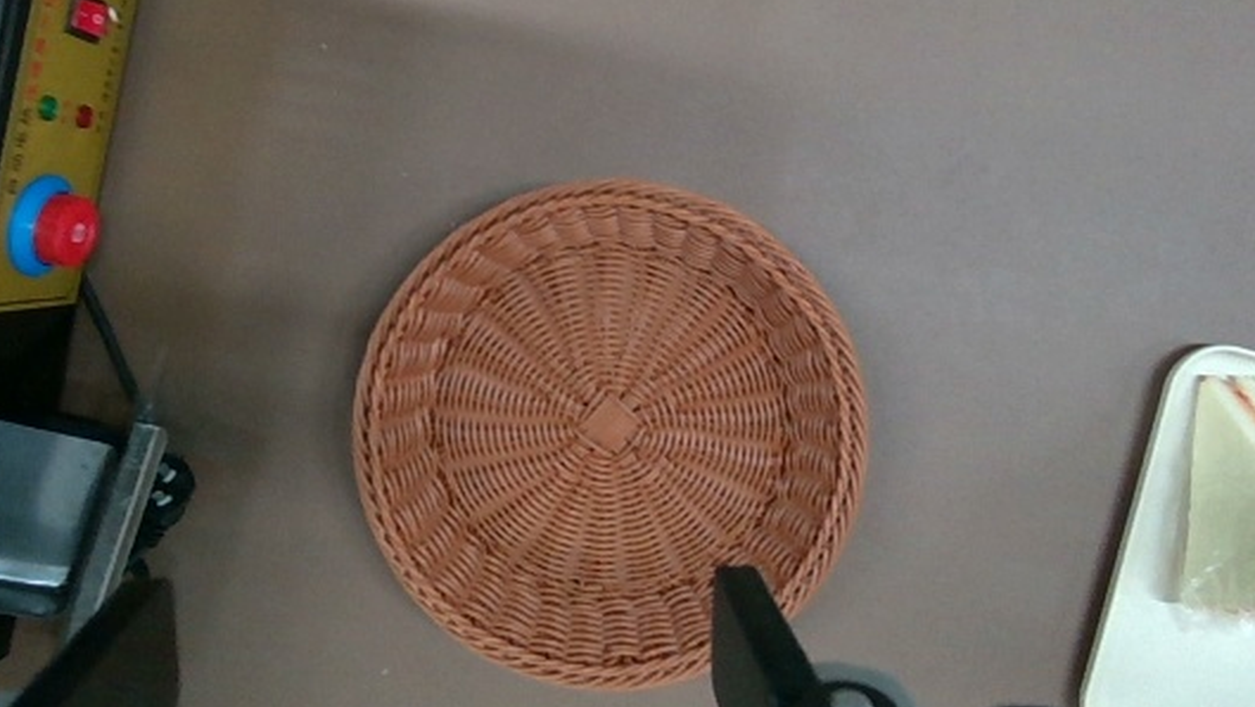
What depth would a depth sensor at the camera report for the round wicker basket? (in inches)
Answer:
About 22.4 inches
